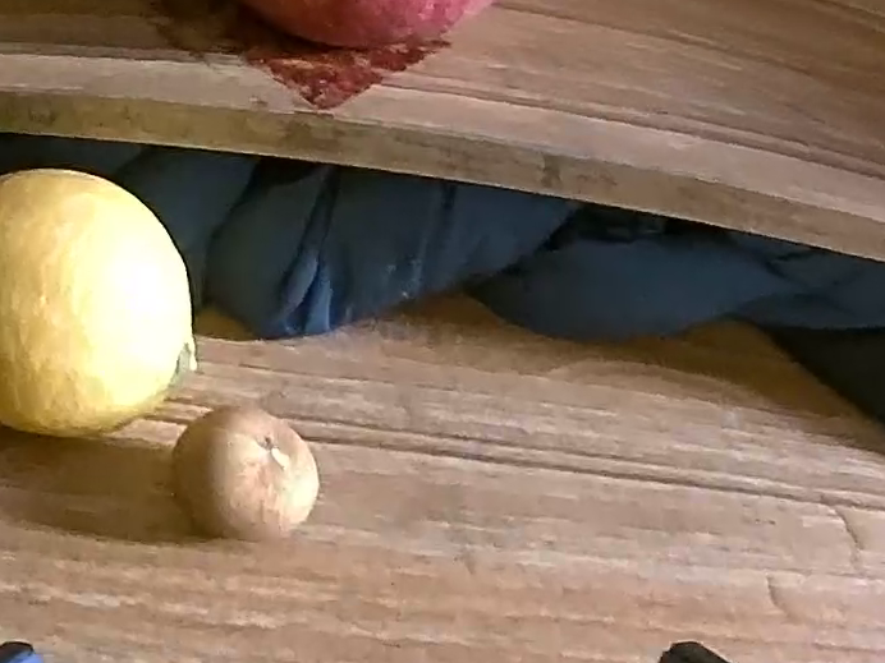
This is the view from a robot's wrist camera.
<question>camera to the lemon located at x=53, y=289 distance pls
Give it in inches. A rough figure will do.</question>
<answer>7 inches</answer>
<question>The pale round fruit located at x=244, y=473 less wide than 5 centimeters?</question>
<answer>yes</answer>
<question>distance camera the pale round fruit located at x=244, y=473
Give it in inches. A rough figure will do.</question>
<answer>7 inches</answer>
